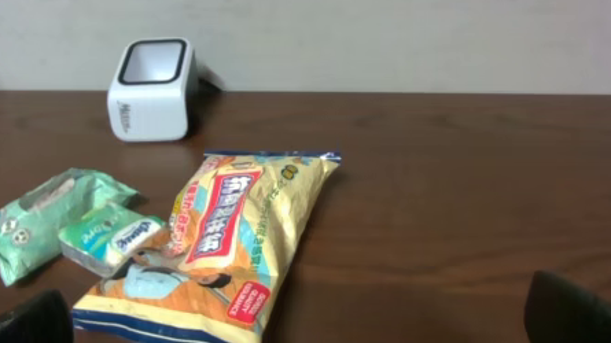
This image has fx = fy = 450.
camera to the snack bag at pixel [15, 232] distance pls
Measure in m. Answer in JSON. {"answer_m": 0.327}
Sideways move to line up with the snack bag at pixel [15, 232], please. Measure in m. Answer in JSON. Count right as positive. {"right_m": -0.203}
